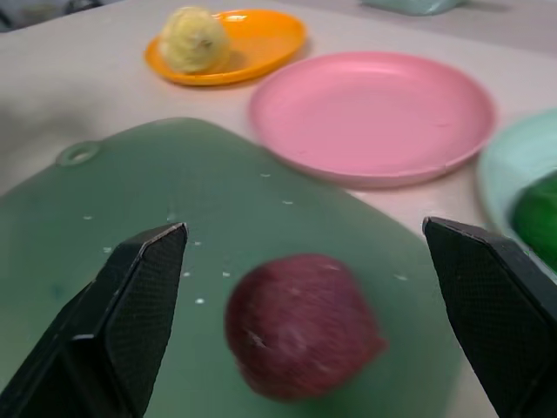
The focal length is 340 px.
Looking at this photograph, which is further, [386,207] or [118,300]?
[386,207]

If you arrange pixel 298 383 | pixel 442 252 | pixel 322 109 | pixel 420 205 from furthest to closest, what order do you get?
pixel 322 109 > pixel 420 205 > pixel 298 383 > pixel 442 252

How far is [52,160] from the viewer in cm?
30.7

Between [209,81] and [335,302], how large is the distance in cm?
29.8

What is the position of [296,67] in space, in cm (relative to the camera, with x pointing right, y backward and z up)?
(2.2, -34.6, 14.2)

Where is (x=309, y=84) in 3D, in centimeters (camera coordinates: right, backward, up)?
(3.5, -34.3, 12.4)

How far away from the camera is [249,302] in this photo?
0.441 ft

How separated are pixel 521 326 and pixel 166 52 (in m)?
0.370

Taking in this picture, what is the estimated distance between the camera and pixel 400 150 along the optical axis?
0.846ft

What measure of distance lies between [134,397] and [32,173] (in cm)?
30.4

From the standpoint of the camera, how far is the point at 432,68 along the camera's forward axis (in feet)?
1.011

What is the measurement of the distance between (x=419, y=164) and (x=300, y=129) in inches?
4.06

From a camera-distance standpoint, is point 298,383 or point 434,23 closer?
point 298,383

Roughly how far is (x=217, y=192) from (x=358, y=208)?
10.0 centimetres

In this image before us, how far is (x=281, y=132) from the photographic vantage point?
0.960ft

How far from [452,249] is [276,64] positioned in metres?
0.336

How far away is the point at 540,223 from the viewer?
0.551 feet

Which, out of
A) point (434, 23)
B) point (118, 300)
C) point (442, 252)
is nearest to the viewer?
point (118, 300)

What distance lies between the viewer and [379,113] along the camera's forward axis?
298 millimetres

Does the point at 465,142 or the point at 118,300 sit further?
the point at 465,142

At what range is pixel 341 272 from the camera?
0.139m

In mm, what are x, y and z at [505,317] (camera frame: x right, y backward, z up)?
(45, -66, -21)

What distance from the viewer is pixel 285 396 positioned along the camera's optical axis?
0.404ft
